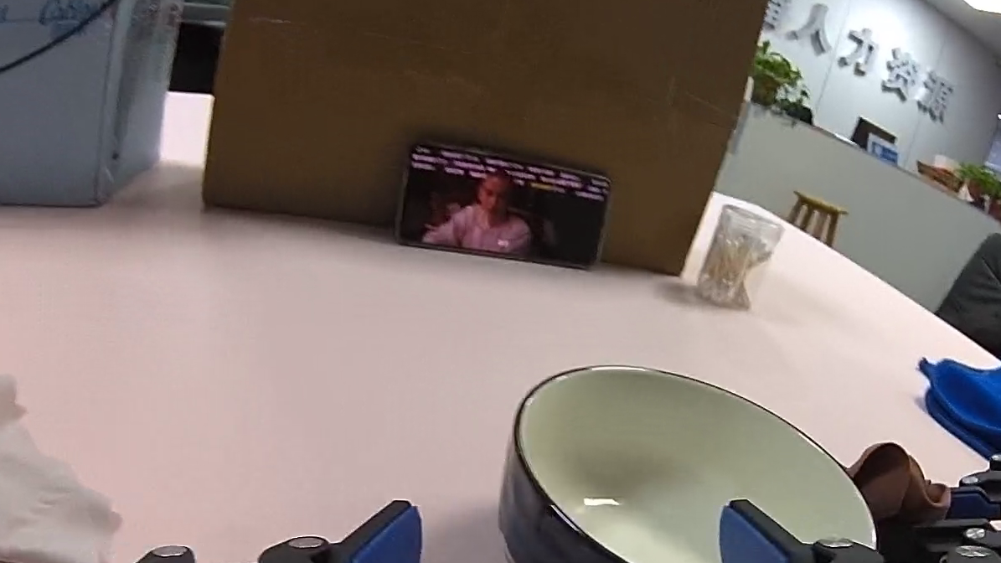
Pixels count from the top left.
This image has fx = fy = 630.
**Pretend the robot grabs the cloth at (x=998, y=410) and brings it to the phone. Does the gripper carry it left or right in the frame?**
left

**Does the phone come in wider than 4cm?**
yes

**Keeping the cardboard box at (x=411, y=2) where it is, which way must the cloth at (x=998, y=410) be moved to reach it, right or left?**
left

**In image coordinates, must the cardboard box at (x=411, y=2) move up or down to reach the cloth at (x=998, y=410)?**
down

